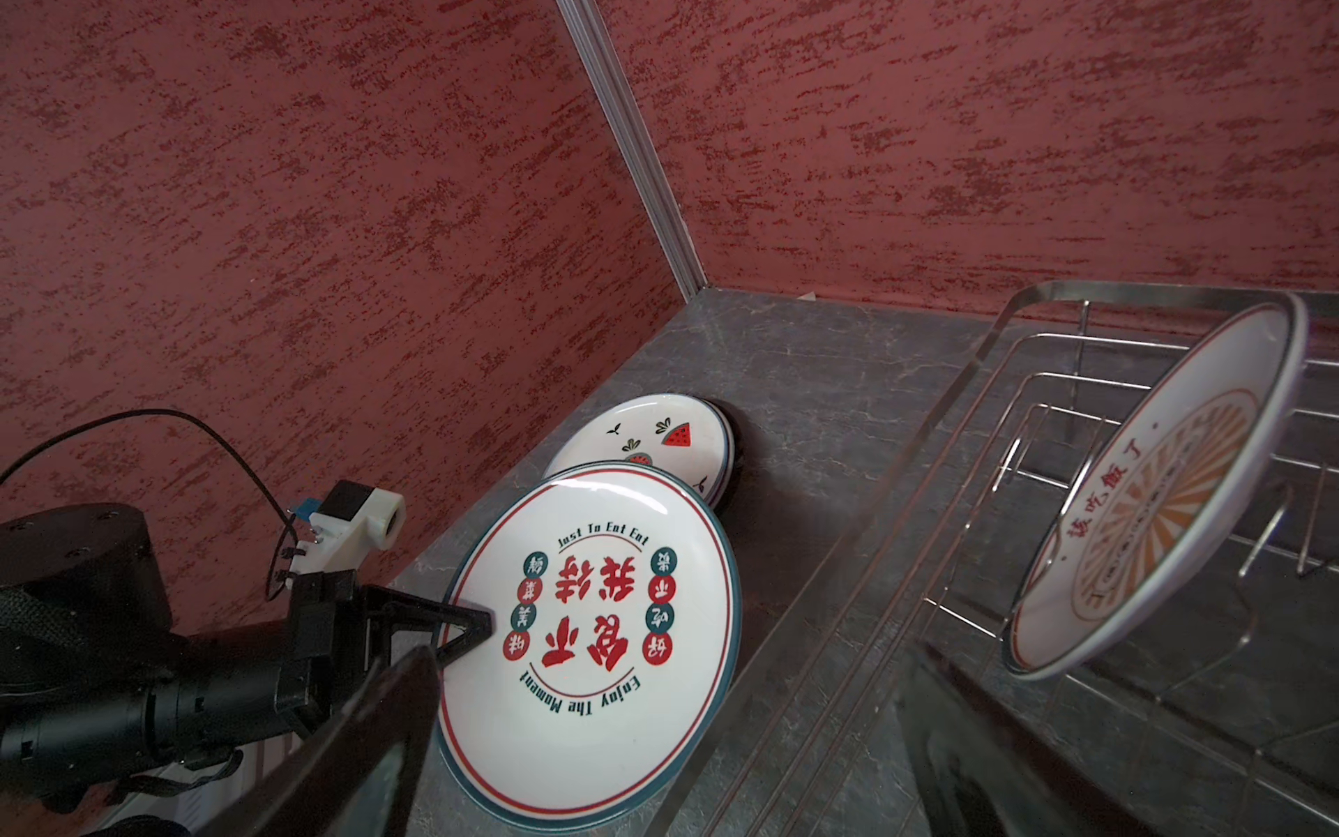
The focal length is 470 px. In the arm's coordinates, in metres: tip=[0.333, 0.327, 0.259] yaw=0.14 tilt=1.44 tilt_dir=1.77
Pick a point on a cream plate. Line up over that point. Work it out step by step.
Cream plate: pixel (667, 431)
Where the gripper would land: below the image
Gap right in the image ≈ -0.080 m
Gap up in the image ≈ 0.354 m
Image right, in the arm's axes = (cos(yaw), sin(yaw)) = (cos(0.14), sin(0.14)) = (0.990, 0.140)
Image up, in the arm's axes = (-sin(yaw), cos(yaw)) = (-0.140, 0.990)
Move = gap right · image right + gap up · image up = -0.080 · (0.990, 0.140) + 0.354 · (-0.140, 0.990) = (-0.129, 0.339) m
Goal = tip + move = (0.333, 0.327) + (-0.129, 0.339) = (0.204, 0.666) m
Distance to move = √((-0.129)² + 0.339²) = 0.363 m
Lined up already (within 0.02 m)? 0.363 ≥ 0.02, so no
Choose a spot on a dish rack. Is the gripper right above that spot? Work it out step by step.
Dish rack: pixel (1197, 719)
Where the gripper would land: below the image
Gap right in the image ≈ 0.172 m
Gap up in the image ≈ 0.053 m
Image right, in the arm's axes = (cos(yaw), sin(yaw)) = (cos(0.14), sin(0.14)) = (0.990, 0.140)
Image up, in the arm's axes = (-sin(yaw), cos(yaw)) = (-0.140, 0.990)
Move = gap right · image right + gap up · image up = 0.172 · (0.990, 0.140) + 0.053 · (-0.140, 0.990) = (0.163, 0.077) m
Goal = tip + move = (0.333, 0.327) + (0.163, 0.077) = (0.496, 0.404) m
Distance to move = √(0.163² + 0.077²) = 0.180 m
Lined up (within 0.02 m)? 0.180 ≥ 0.02, so no
